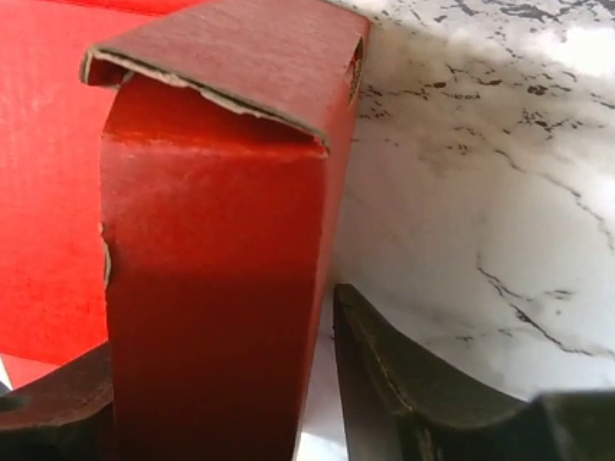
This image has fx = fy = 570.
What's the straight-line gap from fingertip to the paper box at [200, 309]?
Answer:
3.2 in
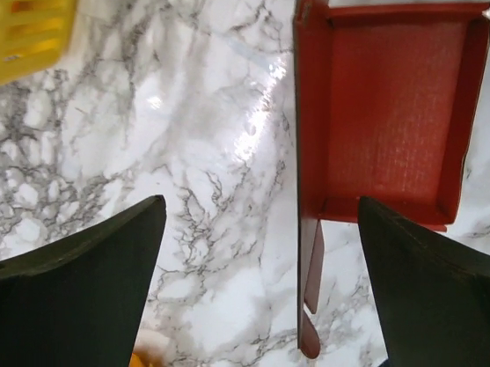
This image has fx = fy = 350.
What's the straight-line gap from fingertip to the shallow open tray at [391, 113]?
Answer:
4.6 in
